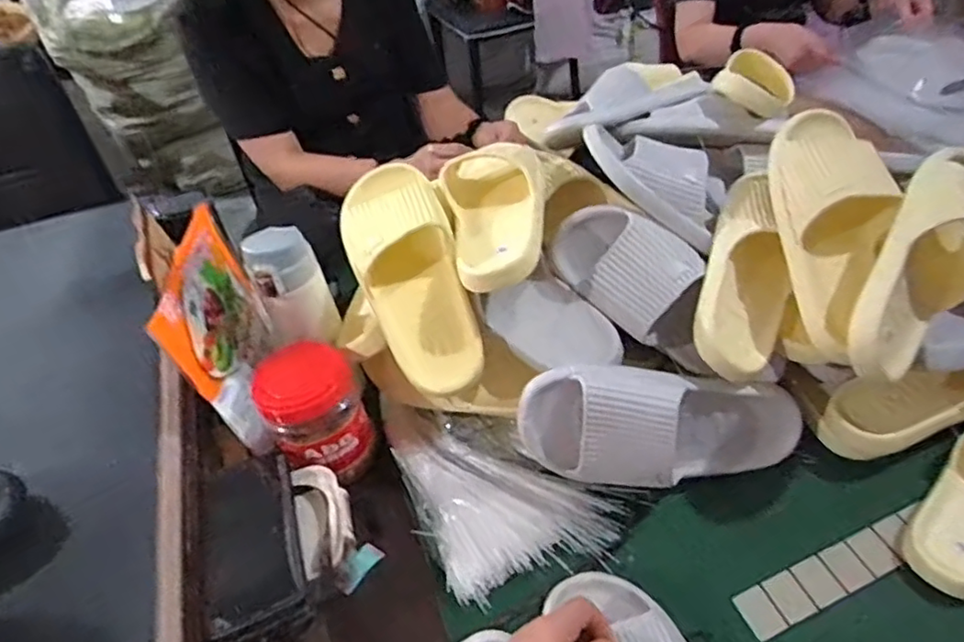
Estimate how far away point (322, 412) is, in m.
0.580
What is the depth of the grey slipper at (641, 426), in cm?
58.2
